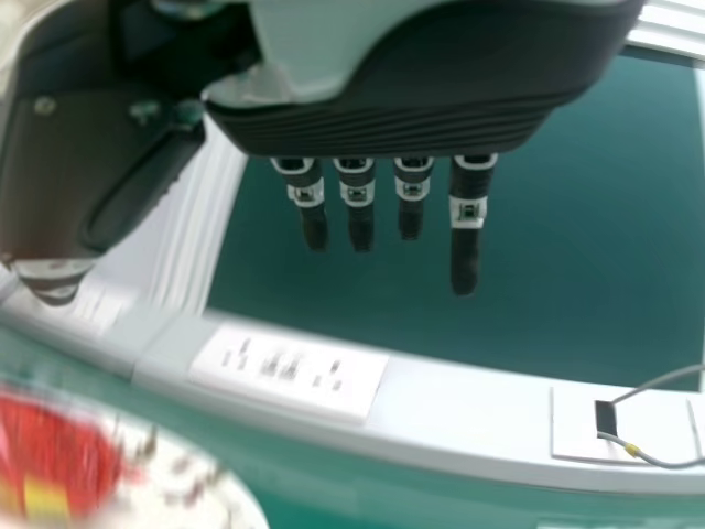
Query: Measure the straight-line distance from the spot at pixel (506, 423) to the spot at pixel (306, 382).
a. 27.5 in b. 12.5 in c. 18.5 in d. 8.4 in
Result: d
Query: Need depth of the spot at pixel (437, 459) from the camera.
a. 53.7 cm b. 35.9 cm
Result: b
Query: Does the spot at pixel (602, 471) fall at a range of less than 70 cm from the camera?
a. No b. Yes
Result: b
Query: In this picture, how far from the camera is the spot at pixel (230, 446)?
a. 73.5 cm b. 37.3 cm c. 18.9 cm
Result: b
